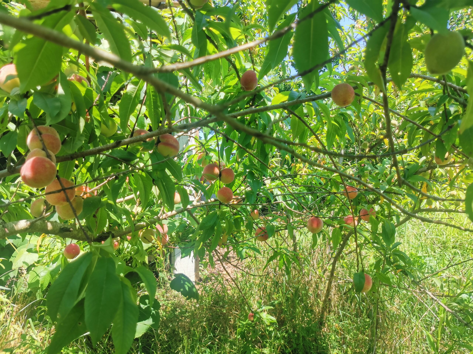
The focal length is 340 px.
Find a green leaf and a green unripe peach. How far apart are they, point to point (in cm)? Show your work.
Green leaf: at (102, 298), depth ≈ 38.3 cm
Green unripe peach: at (444, 52), depth ≈ 39.0 cm
Gap across the image ≈ 48.3 cm
Depth gap = 39.0 - 38.3 = 0.7 cm
Total distance = √(gap across the image² + depth gap²) = √(48.3² + 0.7²) = 48.3 cm
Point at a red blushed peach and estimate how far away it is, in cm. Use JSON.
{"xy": [38, 172], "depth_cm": 49.1}
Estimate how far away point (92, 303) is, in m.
0.376
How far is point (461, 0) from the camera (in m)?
0.350
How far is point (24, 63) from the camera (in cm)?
37.5
